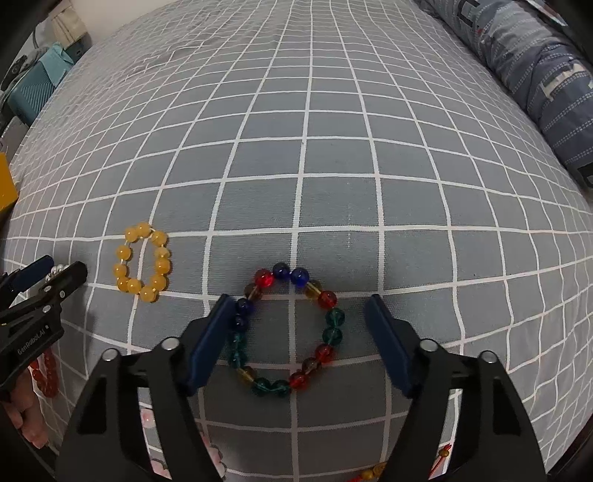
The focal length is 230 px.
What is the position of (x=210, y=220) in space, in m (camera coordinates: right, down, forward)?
(-0.055, -0.013, 0.128)

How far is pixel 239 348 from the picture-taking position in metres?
0.102

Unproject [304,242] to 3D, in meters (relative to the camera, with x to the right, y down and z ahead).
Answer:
(0.001, 0.000, 0.123)

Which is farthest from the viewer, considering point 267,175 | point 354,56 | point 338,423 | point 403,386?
point 354,56

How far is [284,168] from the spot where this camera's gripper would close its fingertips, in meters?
0.086

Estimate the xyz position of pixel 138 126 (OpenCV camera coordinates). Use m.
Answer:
(-0.176, -0.124, 0.171)

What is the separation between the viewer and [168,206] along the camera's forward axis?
0.431ft

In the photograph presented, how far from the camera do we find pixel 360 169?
0.142 meters

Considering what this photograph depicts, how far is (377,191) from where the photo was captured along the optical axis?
13.5 centimetres

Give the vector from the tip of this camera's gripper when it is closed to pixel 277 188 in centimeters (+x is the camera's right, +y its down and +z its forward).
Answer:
(-1.7, -7.0, 0.7)

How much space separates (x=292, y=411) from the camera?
0.091 meters

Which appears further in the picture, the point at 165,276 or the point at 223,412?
the point at 165,276

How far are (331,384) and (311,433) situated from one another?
0.031 metres

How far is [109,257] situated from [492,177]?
314mm

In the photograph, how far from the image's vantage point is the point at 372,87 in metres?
0.190

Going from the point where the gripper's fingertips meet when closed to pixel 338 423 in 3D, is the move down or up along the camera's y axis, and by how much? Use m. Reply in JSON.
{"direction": "down", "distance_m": 0.056}

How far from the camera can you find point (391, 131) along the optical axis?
16.0 cm

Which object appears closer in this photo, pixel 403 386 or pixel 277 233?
pixel 403 386

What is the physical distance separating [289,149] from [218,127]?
0.222 feet

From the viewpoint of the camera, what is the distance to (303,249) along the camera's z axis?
0.122 meters

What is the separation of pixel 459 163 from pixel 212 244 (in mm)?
194

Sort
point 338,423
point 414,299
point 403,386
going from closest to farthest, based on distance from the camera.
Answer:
point 403,386 → point 338,423 → point 414,299

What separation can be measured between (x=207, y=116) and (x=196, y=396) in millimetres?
210

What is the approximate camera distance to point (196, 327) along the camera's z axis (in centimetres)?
7.9

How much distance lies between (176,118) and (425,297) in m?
0.248

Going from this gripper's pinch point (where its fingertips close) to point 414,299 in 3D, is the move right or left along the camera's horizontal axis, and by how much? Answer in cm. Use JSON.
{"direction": "right", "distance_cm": 6.0}

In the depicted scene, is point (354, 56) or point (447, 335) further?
point (354, 56)
